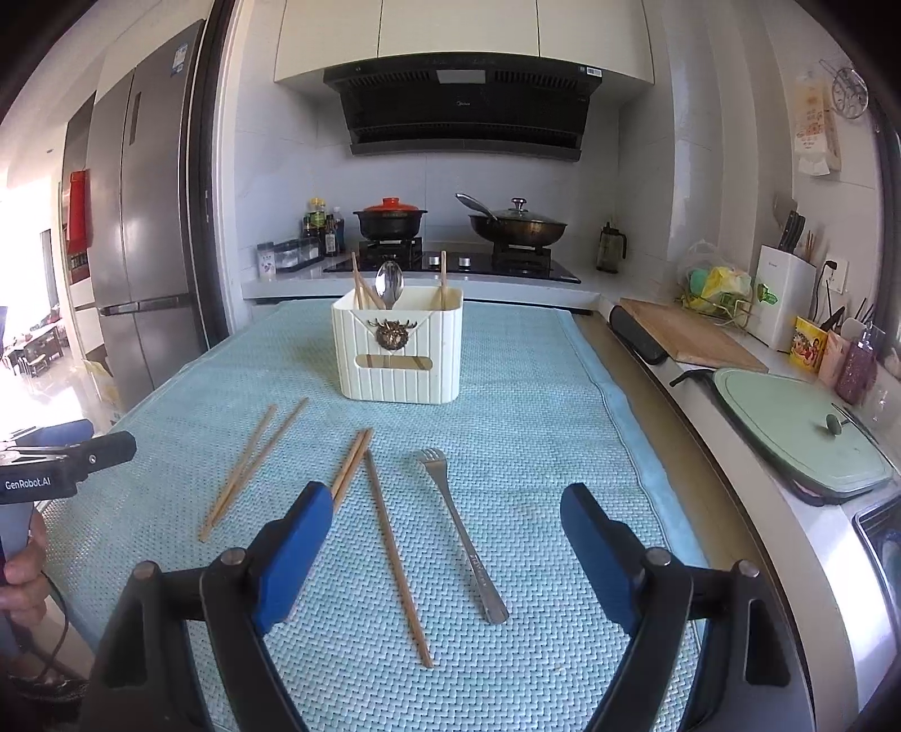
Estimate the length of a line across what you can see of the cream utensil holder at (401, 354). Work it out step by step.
True span ~ 15.5 cm
Opposite edges: (335, 342), (460, 346)
Span in the image = sqrt((460 - 335)**2 + (346 - 342)**2) = 125 px
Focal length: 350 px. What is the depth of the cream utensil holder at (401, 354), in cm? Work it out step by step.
Distance from the camera = focal length * true span / span in the image = 350 * 15.5 / 125 = 43.4 cm
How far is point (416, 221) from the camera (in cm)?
104.9
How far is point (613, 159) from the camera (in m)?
1.048
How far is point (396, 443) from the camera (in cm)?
37.1
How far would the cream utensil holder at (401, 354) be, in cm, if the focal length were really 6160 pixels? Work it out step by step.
Distance from the camera = focal length * true span / span in the image = 6160 * 15.5 / 125 = 763.8 cm
